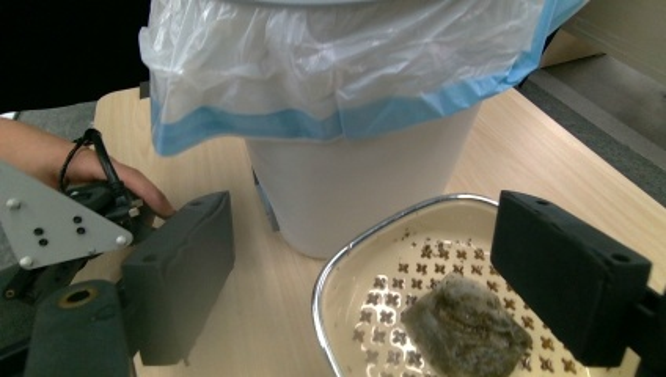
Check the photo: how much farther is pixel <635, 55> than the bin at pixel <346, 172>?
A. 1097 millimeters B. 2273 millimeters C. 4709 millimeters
A
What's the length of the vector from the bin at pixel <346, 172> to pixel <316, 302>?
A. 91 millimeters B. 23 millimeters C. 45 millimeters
A
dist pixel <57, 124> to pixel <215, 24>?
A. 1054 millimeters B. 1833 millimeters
B
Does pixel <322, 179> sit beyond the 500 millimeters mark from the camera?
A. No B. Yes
A
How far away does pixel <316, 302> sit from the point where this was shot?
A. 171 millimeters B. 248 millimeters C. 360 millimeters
A
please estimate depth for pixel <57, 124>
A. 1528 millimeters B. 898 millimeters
A
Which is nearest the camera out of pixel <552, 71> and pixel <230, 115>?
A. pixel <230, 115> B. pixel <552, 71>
A
